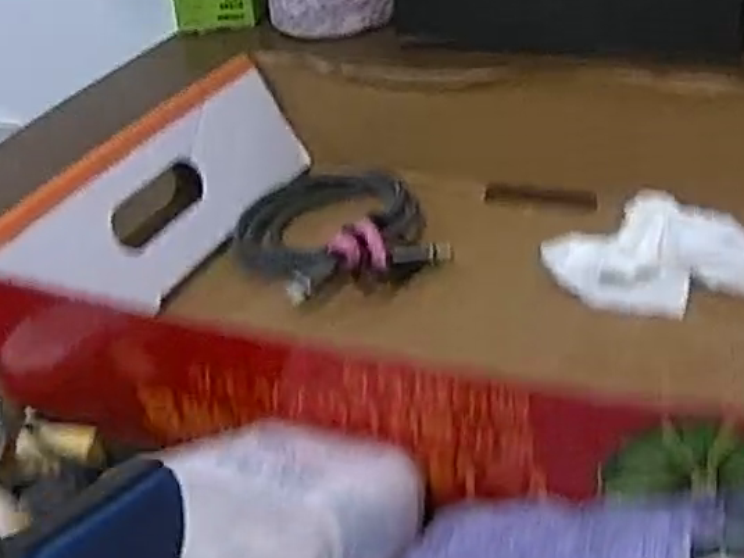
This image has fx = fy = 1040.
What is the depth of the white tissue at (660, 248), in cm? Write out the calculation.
Actual size ≈ 5.3 cm
Opposite edges: (653, 314), (667, 196)
Size in pixels = √((667 − 653)² + (314 − 196)²) = 119 px
Distance from the camera = focal length × actual size / size in pixels = 1040 × 5.3 / 119 = 46.3 cm
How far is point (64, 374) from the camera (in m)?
0.361
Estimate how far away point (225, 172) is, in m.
0.504
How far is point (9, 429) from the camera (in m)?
0.379
